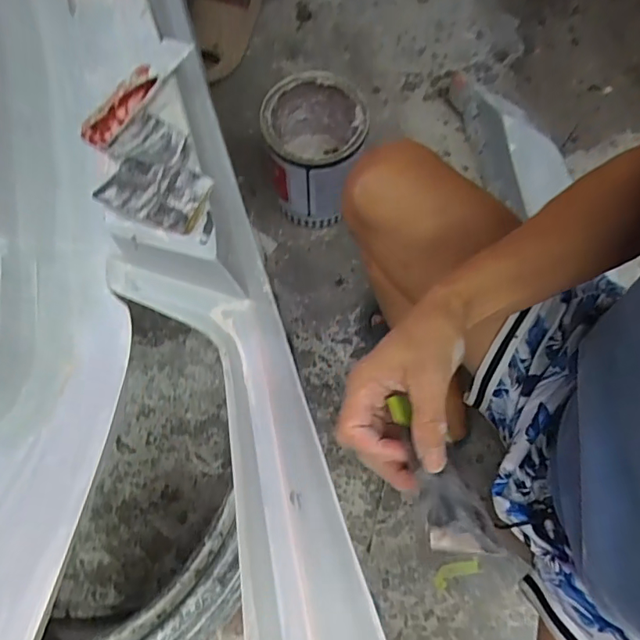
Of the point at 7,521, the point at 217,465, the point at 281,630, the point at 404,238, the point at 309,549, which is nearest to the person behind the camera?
the point at 281,630

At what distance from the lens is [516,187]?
86.9cm

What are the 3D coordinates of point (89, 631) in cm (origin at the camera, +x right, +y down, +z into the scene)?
(-33.4, 45.1, 71.6)

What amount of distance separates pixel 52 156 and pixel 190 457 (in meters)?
0.475

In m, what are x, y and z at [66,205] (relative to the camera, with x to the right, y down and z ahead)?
(-0.317, -0.143, 0.617)

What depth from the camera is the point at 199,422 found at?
31.67 inches

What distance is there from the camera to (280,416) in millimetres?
427

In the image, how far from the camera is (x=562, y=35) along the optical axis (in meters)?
1.042

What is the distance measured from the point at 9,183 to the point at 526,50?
1023 millimetres

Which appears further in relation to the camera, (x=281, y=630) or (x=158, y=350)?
(x=158, y=350)

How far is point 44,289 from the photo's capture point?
0.564 metres

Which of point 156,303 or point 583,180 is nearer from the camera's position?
point 583,180

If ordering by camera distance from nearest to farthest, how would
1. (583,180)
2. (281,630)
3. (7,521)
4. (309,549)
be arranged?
(281,630) < (309,549) < (7,521) < (583,180)

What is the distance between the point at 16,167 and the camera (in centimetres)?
59.1

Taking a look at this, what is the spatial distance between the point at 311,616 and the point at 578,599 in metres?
0.327

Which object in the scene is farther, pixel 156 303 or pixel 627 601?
pixel 156 303

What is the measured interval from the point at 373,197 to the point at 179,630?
472 millimetres

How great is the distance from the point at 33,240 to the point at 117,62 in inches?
9.67

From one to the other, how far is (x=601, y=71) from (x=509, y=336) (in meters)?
0.794

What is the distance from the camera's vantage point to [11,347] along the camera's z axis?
0.508 metres

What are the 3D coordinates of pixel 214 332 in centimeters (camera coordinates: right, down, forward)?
(-11.2, 1.4, 52.4)

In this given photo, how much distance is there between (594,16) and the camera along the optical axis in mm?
983

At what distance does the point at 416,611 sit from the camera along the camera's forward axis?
73.3 centimetres
